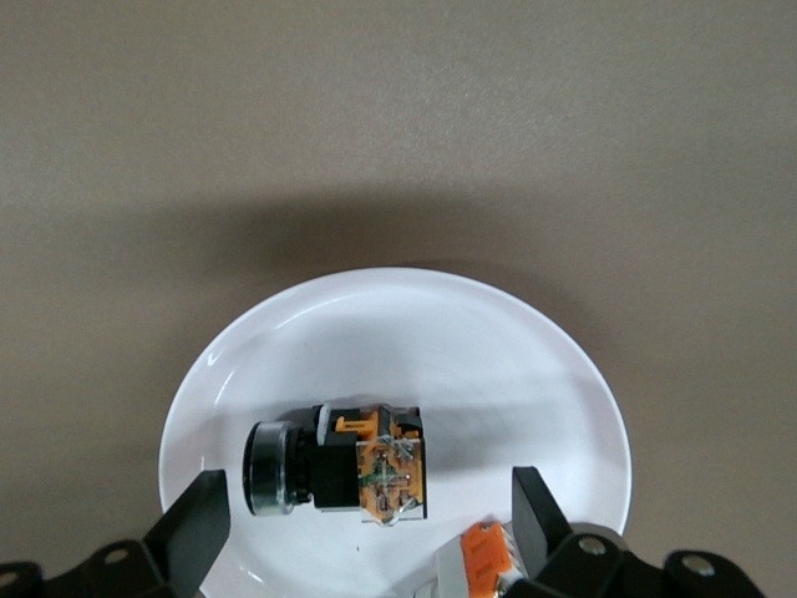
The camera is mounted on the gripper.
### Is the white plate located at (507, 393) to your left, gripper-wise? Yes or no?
no

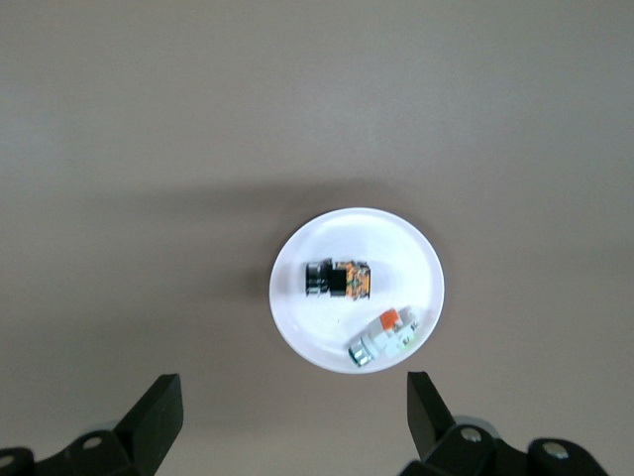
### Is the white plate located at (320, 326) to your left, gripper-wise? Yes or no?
no

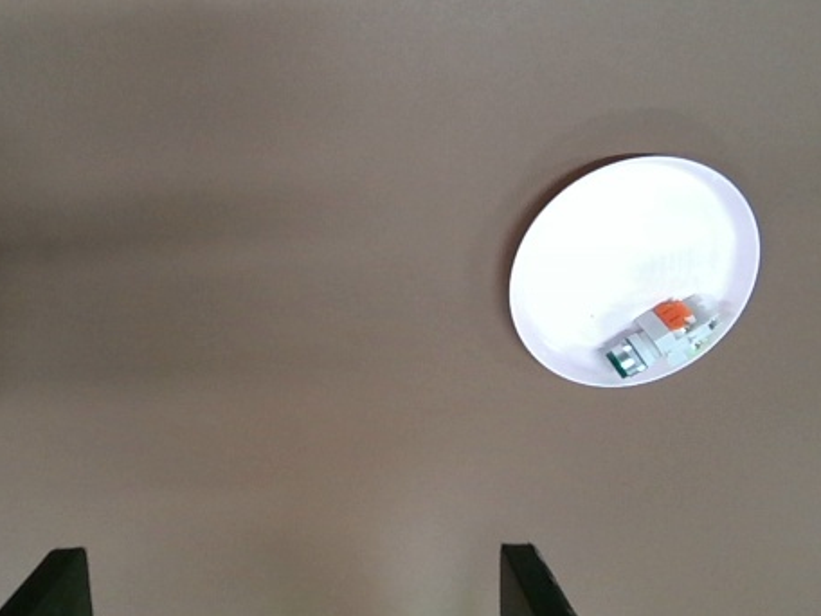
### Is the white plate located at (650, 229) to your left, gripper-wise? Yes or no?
no

